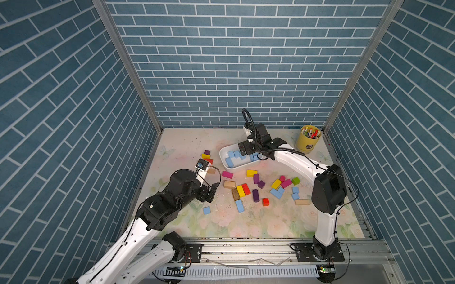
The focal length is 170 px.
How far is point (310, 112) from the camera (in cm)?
116.2
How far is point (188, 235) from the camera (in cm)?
80.1
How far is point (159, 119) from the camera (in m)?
1.210
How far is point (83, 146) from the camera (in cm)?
64.6
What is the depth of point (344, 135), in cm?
107.9
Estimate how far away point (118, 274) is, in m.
0.416
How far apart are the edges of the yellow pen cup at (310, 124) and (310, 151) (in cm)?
15.8
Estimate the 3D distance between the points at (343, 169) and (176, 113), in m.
1.131
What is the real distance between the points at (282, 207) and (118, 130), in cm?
88.5
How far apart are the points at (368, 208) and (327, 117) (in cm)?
60.5
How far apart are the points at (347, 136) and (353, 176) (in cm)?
23.3
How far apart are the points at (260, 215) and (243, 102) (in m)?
0.662
